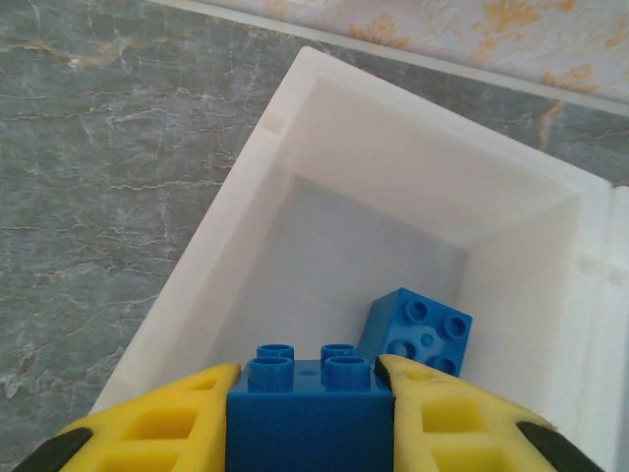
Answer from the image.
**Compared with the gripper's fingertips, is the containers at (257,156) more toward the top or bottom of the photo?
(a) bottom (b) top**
b

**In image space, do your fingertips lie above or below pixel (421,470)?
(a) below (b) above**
b

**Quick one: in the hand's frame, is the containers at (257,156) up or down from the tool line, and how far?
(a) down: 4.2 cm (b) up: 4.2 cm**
b

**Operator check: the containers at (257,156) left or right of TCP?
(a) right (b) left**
b

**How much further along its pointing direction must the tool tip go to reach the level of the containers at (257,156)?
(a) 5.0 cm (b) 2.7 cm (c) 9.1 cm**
a

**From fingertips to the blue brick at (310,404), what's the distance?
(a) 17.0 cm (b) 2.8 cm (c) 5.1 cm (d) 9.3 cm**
b

